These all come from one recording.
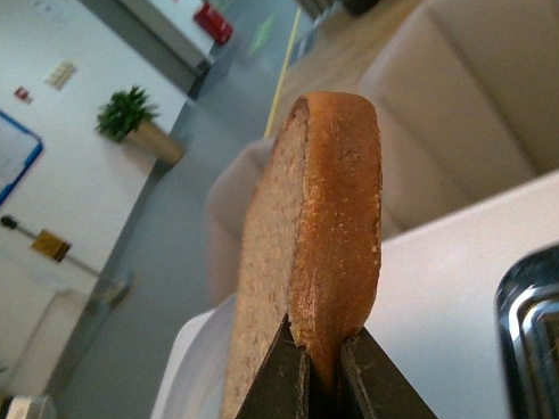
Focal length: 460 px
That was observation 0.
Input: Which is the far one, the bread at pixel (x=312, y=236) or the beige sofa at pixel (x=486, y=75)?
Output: Looks like the beige sofa.
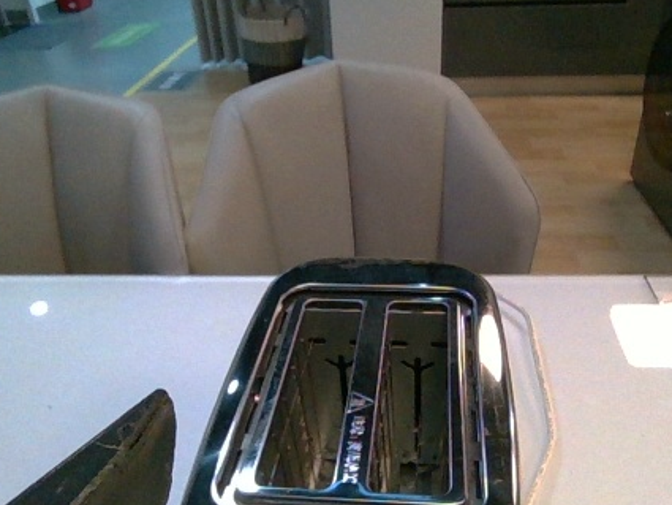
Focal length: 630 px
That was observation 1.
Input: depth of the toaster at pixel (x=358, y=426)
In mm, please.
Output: 300 mm from the camera.
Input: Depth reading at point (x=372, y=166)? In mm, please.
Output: Estimated at 923 mm.
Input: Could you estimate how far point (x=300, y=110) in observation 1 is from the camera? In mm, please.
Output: The camera is 888 mm from point (x=300, y=110) in observation 1.
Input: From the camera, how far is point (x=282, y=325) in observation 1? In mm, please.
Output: Roughly 380 mm.
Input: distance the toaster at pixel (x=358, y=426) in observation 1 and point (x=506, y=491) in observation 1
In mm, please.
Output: Approximately 75 mm.
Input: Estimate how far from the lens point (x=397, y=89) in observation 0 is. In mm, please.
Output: Its depth is about 732 mm.
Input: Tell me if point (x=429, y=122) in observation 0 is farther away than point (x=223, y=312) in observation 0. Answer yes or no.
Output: yes
